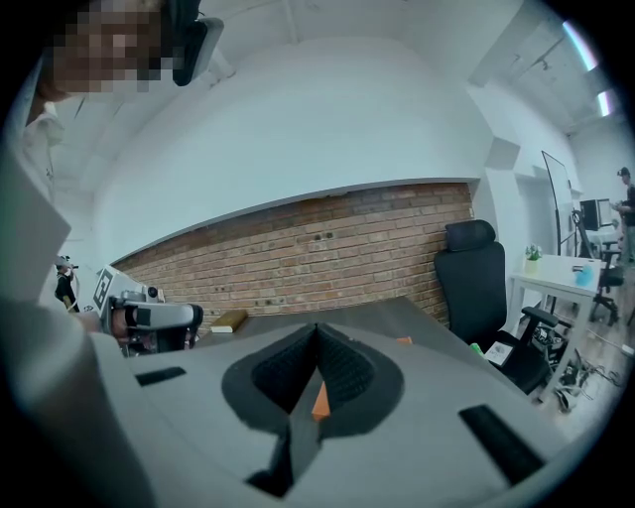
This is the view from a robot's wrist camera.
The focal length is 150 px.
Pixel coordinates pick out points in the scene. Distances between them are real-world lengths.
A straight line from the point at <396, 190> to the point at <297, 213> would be 60.0cm long.
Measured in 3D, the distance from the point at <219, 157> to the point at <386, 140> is 96.7cm.
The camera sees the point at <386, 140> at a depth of 64.7cm.
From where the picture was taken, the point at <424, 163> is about 63.6cm away.
